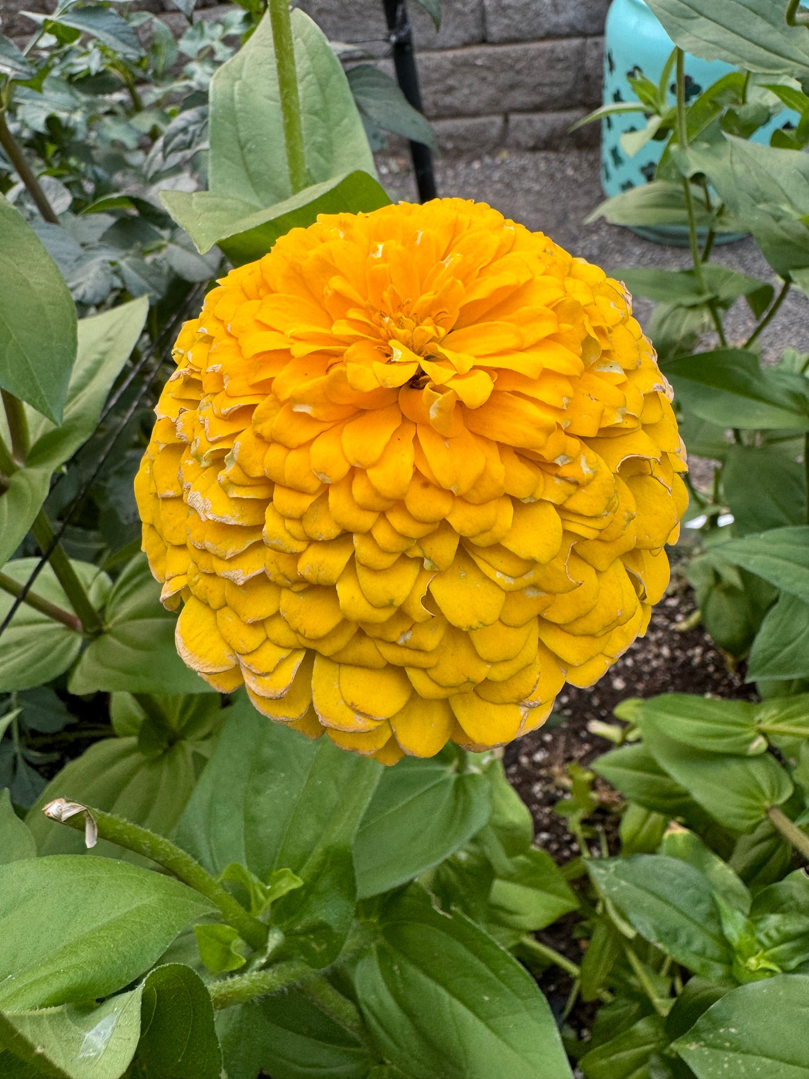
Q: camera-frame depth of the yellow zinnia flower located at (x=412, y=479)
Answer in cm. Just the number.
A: 23.3
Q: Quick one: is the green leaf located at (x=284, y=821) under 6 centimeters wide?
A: yes
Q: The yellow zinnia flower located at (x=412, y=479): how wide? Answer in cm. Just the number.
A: 10.8
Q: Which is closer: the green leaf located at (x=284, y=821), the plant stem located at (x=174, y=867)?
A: plant stem
